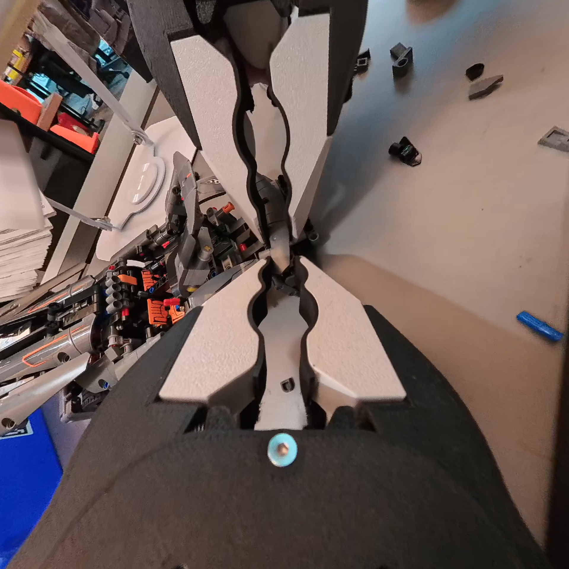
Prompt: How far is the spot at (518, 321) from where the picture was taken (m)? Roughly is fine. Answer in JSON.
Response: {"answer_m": 0.11}

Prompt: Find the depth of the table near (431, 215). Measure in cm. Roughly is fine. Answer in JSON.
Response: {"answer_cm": 14}

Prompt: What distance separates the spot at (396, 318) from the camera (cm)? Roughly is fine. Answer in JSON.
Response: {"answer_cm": 14}

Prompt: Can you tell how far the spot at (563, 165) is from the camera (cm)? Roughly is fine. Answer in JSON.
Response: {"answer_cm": 12}

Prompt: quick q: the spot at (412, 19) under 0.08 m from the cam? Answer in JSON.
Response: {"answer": false}

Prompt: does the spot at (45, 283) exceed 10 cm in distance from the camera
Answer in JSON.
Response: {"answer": true}

